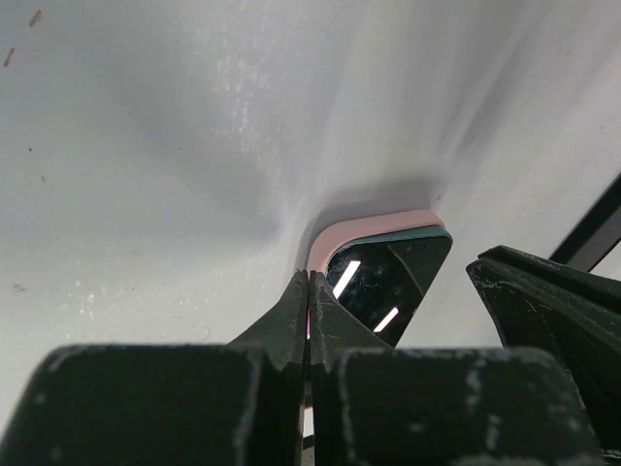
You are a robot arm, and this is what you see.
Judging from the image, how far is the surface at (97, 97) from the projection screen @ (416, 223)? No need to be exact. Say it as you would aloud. no projection screen visible
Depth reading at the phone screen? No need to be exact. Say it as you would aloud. eighteen centimetres
